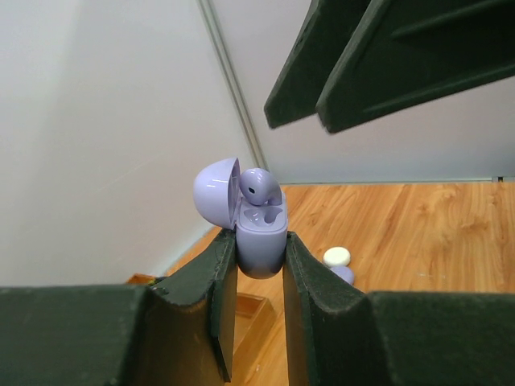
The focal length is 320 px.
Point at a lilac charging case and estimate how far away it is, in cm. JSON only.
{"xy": [261, 225], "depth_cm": 11.8}
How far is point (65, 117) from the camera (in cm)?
59.3
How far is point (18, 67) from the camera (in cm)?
53.3
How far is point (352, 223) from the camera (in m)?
0.672
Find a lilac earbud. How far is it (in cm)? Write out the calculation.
Pixel: (260, 188)
Endpoints: (240, 186), (279, 186)
Span in pixels = 279 - 240 = 39 px
True span ≈ 1.7 cm
Distance from the camera = focal length × true span / span in pixels = 320 × 1.7 / 39 = 13.9 cm
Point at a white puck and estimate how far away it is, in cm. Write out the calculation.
Pixel: (336, 256)
Endpoints: (323, 257), (350, 257)
Span in pixels = 350 - 323 = 27 px
True span ≈ 4.7 cm
Distance from the camera = focal length × true span / span in pixels = 320 × 4.7 / 27 = 55.7 cm
